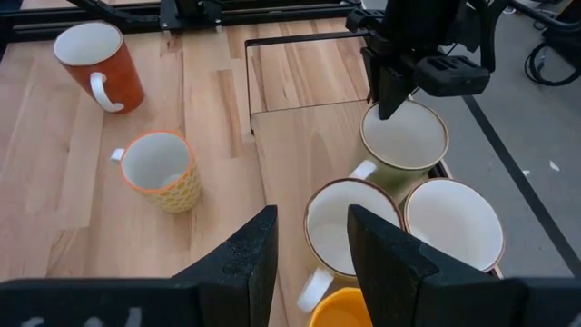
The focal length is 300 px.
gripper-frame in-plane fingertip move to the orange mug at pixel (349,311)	right: 2 in, then down: 8 in
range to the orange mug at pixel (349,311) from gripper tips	10 in
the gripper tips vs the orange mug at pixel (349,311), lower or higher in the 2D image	higher
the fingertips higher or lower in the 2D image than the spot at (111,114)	lower
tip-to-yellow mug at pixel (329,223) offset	right: 1 in, then down: 4 in, then forward: 6 in
